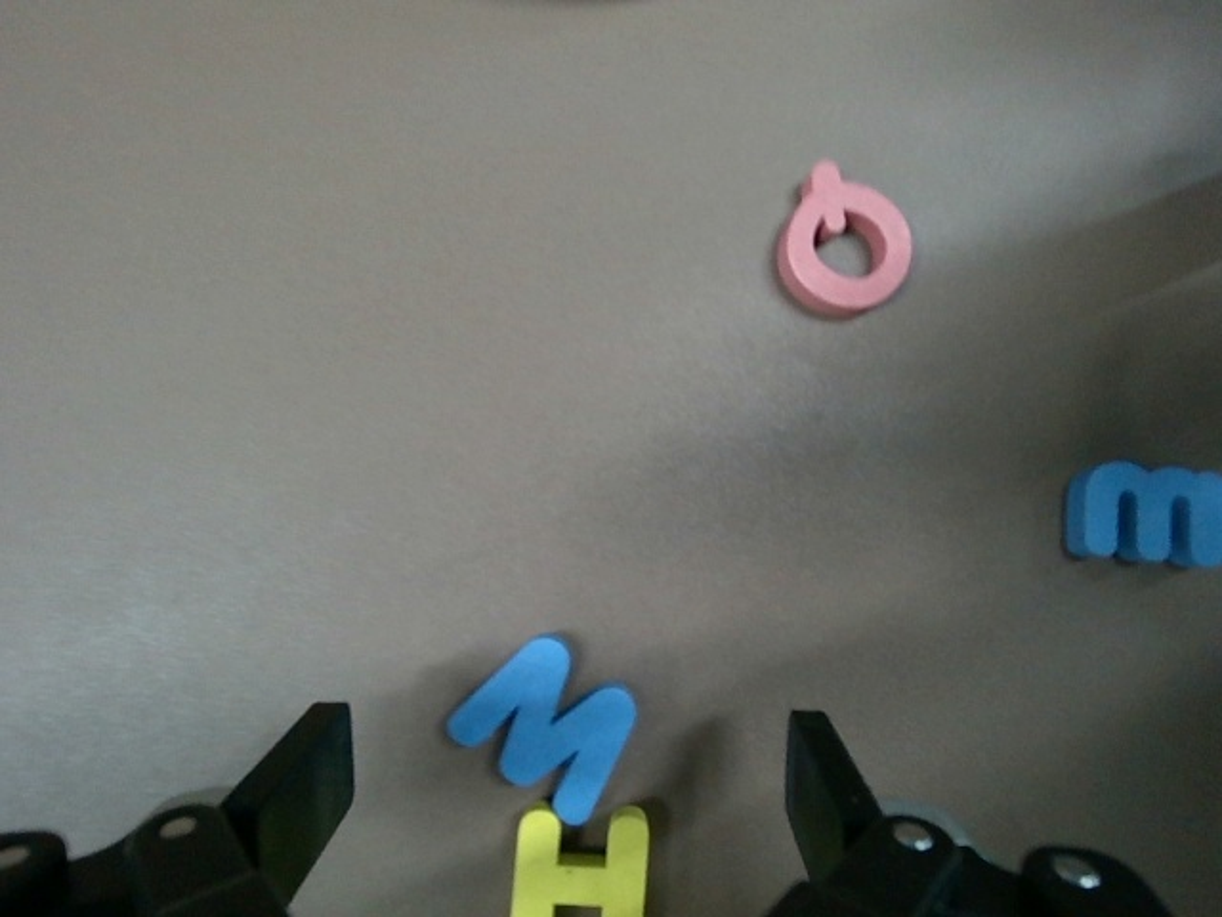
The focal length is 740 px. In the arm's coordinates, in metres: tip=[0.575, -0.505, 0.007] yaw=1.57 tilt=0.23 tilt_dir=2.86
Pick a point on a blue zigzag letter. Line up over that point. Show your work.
Blue zigzag letter: pixel (583, 740)
Spot straight below the gripper: (570, 742)
Error right in the picture: about 0.003 m
Error up in the picture: about 0.000 m
Picture right, in the arm's axes = (cos(yaw), sin(yaw)) = (cos(1.57), sin(1.57)) = (0.001, 1.000)
Picture up, in the arm's axes = (-sin(yaw), cos(yaw)) = (-1.000, 0.001)
Move = error right * picture right + error up * picture up = 0.003 * (0.001, 1.000) + 0.000 * (-1.000, 0.001) = (0.000, 0.003) m
Goal = tip + move = (0.575, -0.505) + (0.000, 0.003) = (0.575, -0.502) m
Distance to move = sqrt(0.000^2 + 0.003^2) = 0.003 m
Lined up to begin with (within 0.02 m)? 0.003 < 0.02, so yes
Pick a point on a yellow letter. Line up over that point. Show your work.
Yellow letter: pixel (554, 877)
Spot straight below the gripper: (570, 742)
Error right in the picture: about -0.004 m
Error up in the picture: about -0.029 m
Picture right, in the arm's axes = (cos(yaw), sin(yaw)) = (cos(1.57), sin(1.57)) = (0.001, 1.000)
Picture up, in the arm's axes = (-sin(yaw), cos(yaw)) = (-1.000, 0.001)
Move = error right * picture right + error up * picture up = -0.004 * (0.001, 1.000) + (-0.029) * (-1.000, 0.001) = (0.029, -0.004) m
Goal = tip + move = (0.575, -0.505) + (0.029, -0.004) = (0.604, -0.509) m
Distance to move = sqrt(0.029^2 + (-0.004)^2) = 0.029 m
Lined up to begin with (within 0.02 m)? 0.029 >= 0.02, so no
